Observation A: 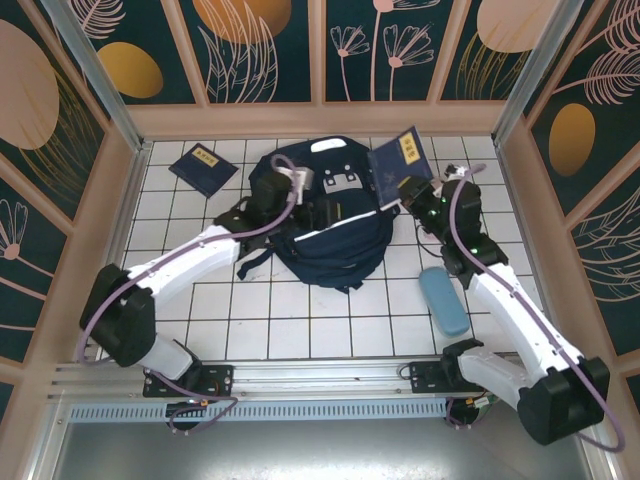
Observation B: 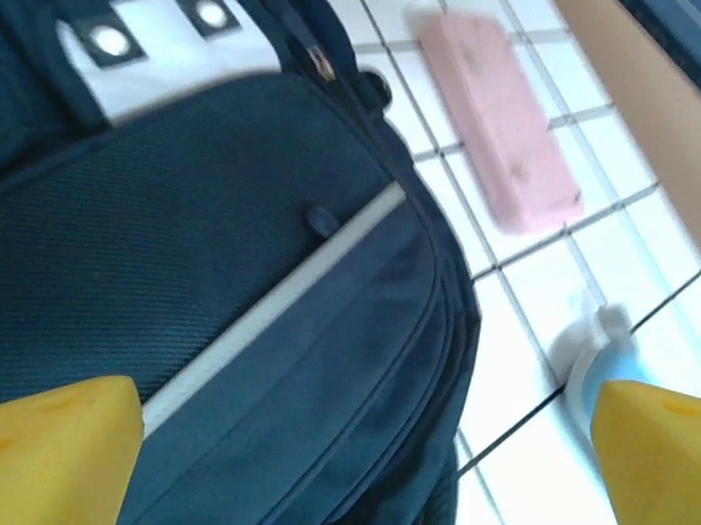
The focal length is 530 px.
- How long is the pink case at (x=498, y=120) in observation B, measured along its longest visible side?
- 20.3 centimeters
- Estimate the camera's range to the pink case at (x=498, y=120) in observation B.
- 42.6 centimeters
